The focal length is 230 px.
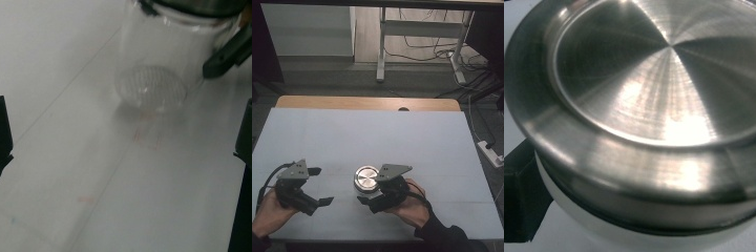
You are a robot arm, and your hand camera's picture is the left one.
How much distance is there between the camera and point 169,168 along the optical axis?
0.215 meters

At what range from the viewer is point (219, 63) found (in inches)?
6.14

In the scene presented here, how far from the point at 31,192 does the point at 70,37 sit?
8.19 inches

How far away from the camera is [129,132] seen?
9.04 inches

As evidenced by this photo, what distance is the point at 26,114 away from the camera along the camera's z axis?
221 millimetres

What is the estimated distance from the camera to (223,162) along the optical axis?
0.229 meters

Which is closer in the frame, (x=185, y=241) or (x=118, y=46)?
(x=185, y=241)

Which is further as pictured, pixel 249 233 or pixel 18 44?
pixel 18 44

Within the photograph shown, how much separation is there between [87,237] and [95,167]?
0.190 feet

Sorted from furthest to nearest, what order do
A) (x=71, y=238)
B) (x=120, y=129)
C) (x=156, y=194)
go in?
(x=120, y=129) → (x=156, y=194) → (x=71, y=238)

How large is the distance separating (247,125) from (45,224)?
15.5cm

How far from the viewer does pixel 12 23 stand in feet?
0.964

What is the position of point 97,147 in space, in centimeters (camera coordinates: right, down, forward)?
(-2.8, 2.0, 21.4)

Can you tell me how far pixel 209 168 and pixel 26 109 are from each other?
0.189m

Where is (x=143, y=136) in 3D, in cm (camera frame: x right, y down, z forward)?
(1.7, 1.0, 23.1)

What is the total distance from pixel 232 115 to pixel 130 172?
0.141 m

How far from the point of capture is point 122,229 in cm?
17.8

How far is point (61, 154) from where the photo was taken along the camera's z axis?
0.668ft

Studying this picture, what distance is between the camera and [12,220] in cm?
16.7

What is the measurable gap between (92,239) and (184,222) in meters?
0.077

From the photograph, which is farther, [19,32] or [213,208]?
[19,32]

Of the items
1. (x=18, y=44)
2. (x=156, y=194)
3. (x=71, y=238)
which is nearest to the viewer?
(x=71, y=238)

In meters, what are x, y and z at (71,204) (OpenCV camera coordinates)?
(-0.044, 0.064, 0.182)
